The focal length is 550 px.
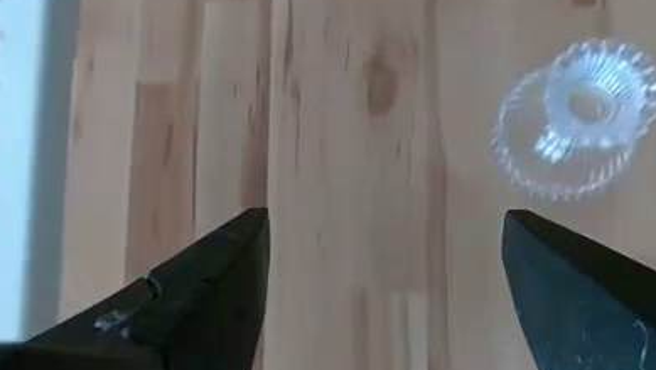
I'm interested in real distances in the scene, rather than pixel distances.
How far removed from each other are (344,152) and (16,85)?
6.65 inches

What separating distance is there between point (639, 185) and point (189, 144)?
0.796 ft

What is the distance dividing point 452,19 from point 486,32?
0.02 metres

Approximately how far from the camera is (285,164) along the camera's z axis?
0.31 metres

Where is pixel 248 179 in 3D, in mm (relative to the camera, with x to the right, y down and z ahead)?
(-45, -3, 313)

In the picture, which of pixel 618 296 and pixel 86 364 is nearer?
pixel 86 364

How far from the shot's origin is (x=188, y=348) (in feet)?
0.22

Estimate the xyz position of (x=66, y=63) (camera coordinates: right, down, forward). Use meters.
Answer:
(-0.084, -0.039, 0.175)

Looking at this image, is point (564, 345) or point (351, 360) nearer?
point (564, 345)

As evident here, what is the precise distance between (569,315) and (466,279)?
0.20 m

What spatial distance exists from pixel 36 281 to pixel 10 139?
0.144 ft

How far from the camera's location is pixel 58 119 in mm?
173

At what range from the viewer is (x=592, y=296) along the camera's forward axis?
76 millimetres

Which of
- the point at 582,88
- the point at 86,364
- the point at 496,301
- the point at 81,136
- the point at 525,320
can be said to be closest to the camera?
the point at 86,364

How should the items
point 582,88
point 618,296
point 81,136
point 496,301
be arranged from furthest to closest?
point 81,136 > point 496,301 > point 582,88 > point 618,296

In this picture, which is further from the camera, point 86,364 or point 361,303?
point 361,303

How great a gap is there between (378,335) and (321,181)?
0.09 meters

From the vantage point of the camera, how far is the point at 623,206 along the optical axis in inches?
10.34

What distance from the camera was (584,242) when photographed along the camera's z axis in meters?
0.09

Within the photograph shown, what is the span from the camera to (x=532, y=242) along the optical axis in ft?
0.30

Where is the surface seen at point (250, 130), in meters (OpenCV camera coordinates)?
(-0.045, -0.031, 0.315)

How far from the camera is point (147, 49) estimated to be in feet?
1.10

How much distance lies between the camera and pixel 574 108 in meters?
0.19
